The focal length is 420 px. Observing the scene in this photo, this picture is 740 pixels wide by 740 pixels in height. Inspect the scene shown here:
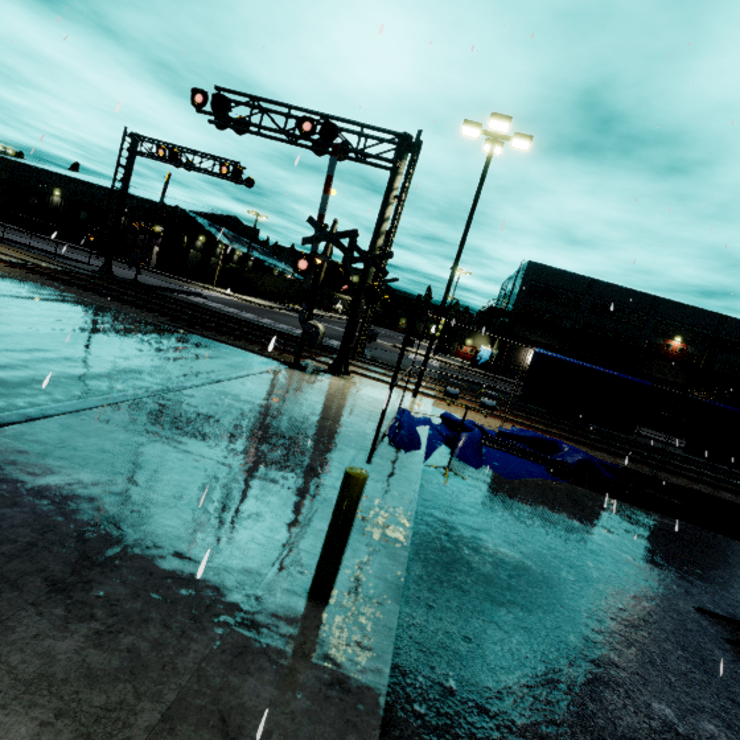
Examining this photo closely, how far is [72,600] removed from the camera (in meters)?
3.11

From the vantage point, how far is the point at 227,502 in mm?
4956

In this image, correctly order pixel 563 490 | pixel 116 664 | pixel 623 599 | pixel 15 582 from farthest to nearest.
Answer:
pixel 563 490
pixel 623 599
pixel 15 582
pixel 116 664

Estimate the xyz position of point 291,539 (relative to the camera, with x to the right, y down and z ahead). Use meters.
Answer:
(-0.83, 1.82, 4.58)

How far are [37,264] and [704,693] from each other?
2784 centimetres

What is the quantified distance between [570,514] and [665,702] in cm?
464

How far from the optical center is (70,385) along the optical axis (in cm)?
792

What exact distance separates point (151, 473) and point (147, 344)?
9.07m

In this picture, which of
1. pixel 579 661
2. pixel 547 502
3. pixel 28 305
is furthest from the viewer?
pixel 28 305

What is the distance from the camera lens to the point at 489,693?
11.4 feet

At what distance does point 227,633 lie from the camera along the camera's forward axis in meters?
3.18

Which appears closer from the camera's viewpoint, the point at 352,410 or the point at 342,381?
the point at 352,410

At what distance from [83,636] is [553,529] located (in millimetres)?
6896

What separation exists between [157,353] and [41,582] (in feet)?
32.5

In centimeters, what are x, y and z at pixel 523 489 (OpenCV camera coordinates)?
(339, 262, 914)

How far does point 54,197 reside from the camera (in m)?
54.6

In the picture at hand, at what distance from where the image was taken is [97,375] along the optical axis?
29.0 feet

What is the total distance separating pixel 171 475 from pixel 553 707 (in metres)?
4.56

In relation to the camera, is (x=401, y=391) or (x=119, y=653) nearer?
(x=119, y=653)

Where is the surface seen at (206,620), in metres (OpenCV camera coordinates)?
(-1.22, 1.88, 3.25)

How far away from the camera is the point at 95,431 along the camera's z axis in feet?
19.0

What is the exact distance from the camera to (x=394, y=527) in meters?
5.48
